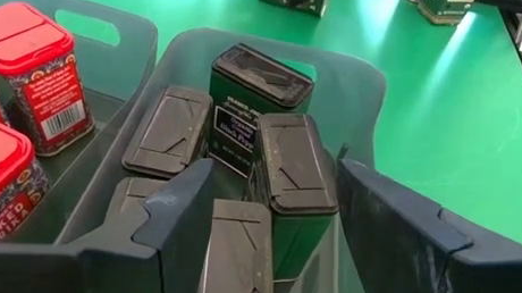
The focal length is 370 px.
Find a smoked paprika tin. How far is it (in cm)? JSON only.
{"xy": [9, 34], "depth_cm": 21.8}
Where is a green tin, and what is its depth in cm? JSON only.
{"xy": [292, 185], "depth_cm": 15.8}
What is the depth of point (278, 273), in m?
0.188
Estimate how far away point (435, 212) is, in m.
0.070
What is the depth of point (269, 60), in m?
0.219
